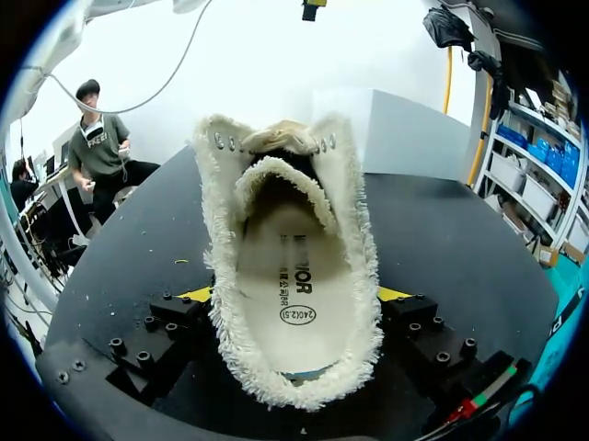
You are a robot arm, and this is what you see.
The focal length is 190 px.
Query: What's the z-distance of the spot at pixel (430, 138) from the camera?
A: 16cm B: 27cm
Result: B
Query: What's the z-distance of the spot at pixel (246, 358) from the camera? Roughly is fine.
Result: 5cm.
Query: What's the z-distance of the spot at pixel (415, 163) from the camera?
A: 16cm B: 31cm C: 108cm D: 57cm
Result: B
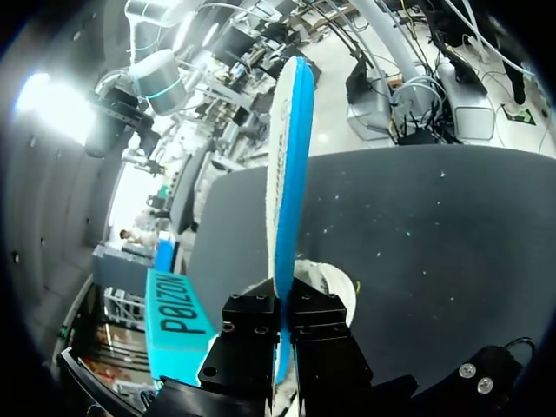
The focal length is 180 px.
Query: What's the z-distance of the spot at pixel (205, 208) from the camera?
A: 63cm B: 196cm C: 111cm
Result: A
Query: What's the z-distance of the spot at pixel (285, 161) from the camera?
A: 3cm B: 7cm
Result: B
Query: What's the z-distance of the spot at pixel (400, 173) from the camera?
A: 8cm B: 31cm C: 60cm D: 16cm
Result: D
